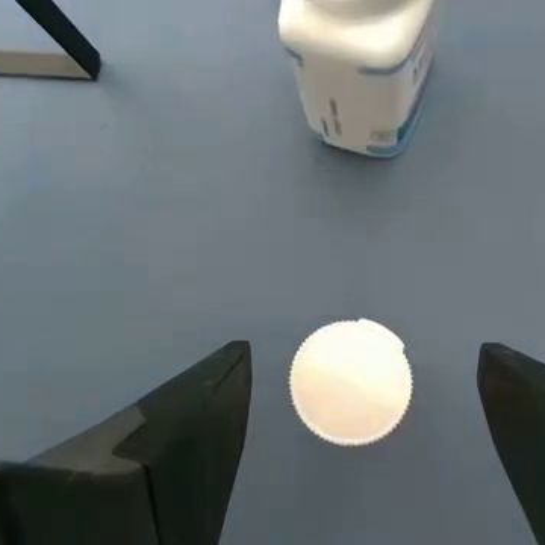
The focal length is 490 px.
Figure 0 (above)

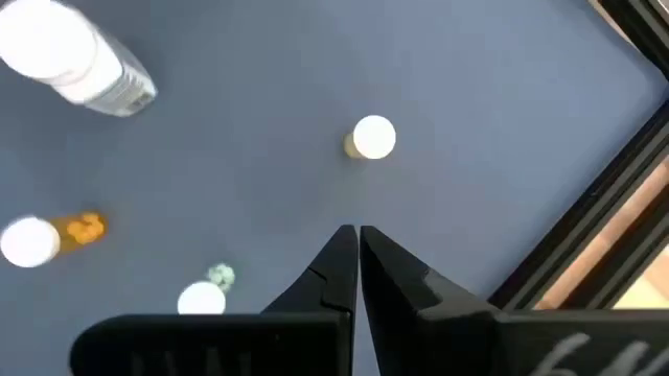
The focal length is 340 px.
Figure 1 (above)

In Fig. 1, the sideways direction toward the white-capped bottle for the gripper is left.
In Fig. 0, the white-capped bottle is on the right.
